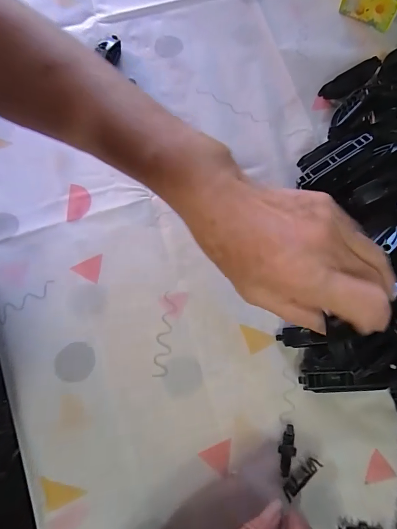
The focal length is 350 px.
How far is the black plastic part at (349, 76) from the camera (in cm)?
38.5
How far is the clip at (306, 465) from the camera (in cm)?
27.3
